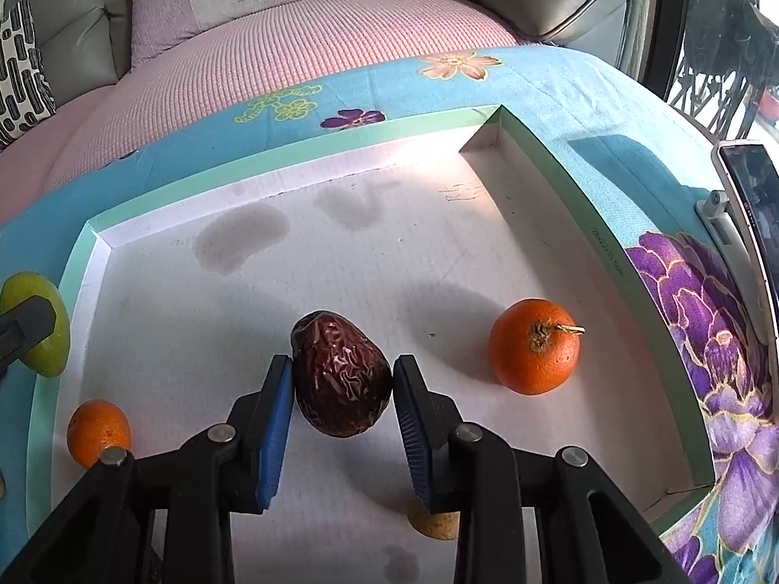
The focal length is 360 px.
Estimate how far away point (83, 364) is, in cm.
17.4
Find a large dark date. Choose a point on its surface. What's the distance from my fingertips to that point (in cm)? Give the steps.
Where the fingertips would meet: at (342, 372), depth ≈ 12.9 cm
Large dark date: at (342, 379), depth ≈ 10.8 cm
Forward = object depth - fingertip depth = 10.8 - 12.9 = -2.1 cm
Right of the fingertips ≈ 0.0 cm
Down from the fingertips ≈ -0.4 cm
Distance = √(forward² + right² + down²) = √((-2.1)² + 0.0² + (-0.4)²) = 2.1 cm
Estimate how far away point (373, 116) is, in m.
0.25
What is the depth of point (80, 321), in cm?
18.4
